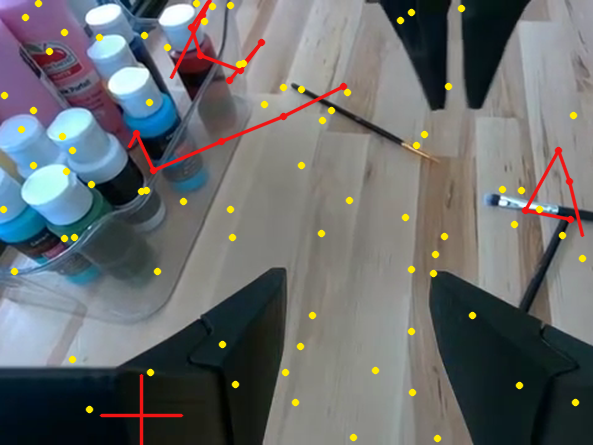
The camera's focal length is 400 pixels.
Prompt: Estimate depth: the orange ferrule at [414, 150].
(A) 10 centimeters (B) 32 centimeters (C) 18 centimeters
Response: B

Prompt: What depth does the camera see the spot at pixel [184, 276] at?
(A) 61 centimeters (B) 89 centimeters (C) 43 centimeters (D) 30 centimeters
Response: D

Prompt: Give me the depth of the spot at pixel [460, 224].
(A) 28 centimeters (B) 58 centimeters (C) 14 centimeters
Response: A

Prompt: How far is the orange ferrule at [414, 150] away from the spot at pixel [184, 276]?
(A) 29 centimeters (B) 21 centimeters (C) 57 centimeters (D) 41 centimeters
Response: B

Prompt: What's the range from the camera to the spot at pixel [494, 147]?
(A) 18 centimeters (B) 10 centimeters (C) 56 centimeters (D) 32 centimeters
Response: D

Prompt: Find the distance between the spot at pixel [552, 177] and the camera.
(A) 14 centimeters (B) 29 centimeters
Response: B

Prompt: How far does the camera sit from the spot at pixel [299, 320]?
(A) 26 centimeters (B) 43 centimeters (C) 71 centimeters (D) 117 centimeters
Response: A

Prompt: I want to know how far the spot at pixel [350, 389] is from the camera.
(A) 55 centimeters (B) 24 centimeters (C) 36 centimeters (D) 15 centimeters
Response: B

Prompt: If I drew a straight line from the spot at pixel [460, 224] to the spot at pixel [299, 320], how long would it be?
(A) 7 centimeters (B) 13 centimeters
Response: B

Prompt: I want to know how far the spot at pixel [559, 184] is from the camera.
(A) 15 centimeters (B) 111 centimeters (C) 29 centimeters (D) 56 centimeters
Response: C

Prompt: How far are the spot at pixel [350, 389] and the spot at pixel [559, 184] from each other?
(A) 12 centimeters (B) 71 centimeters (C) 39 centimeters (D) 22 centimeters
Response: D

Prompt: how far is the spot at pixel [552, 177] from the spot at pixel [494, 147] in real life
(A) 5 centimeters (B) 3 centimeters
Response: A

